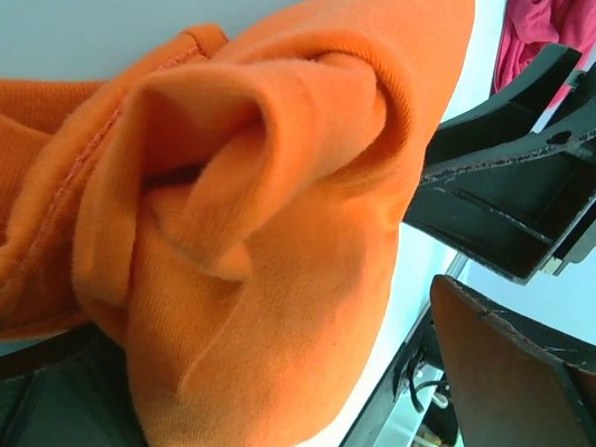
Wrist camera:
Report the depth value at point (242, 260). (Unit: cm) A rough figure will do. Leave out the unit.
8
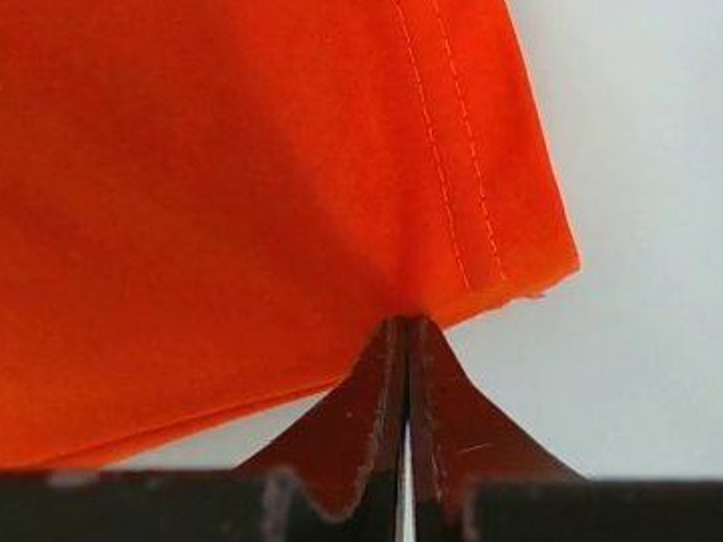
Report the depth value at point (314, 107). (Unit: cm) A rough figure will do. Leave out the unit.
15
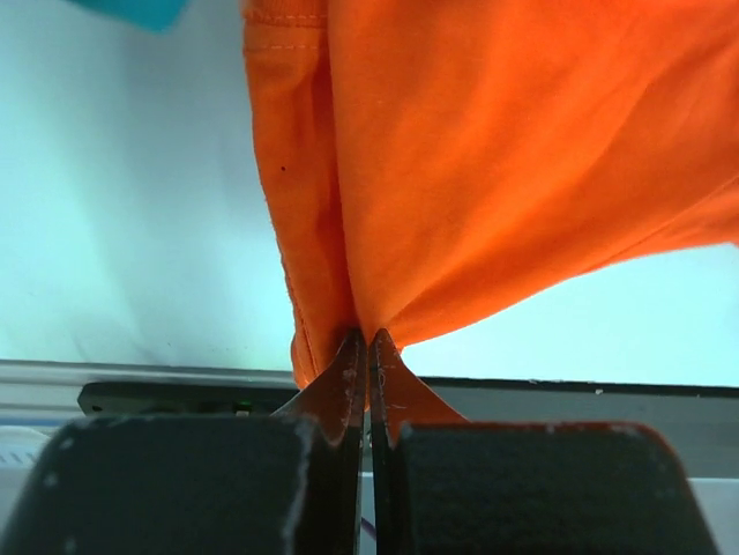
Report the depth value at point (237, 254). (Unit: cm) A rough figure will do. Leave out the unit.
21
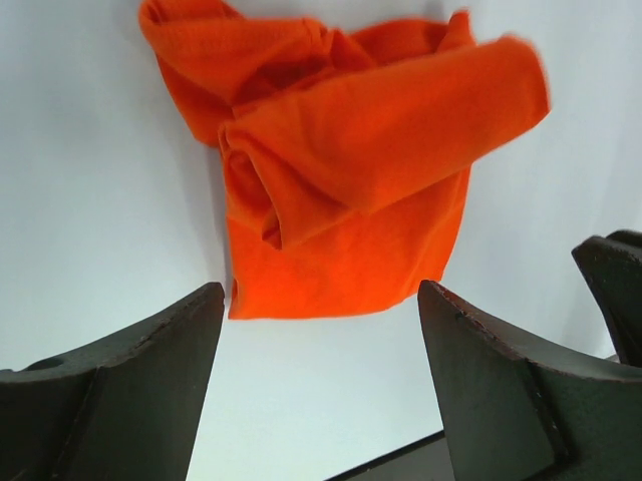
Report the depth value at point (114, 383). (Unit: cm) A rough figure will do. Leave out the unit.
7
